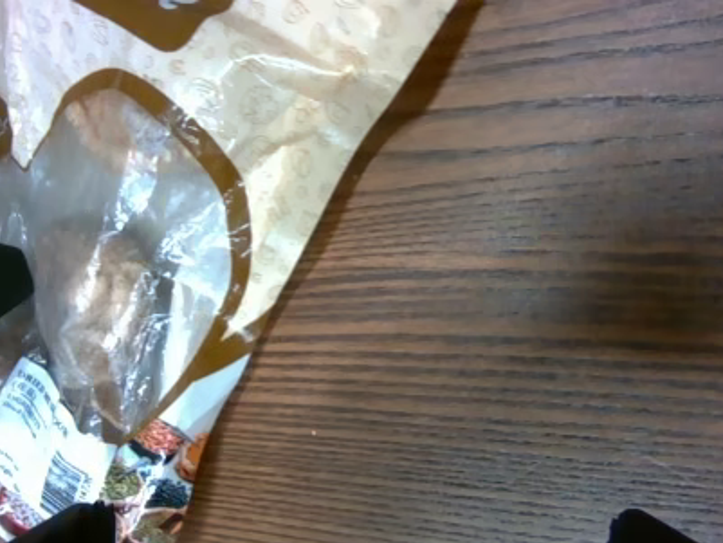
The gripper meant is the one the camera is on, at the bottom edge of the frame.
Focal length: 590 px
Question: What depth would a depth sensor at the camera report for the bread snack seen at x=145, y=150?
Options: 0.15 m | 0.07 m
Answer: 0.15 m

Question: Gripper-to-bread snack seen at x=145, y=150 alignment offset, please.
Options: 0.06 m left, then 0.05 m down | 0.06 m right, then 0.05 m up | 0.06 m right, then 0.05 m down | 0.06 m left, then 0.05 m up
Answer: 0.06 m left, then 0.05 m up

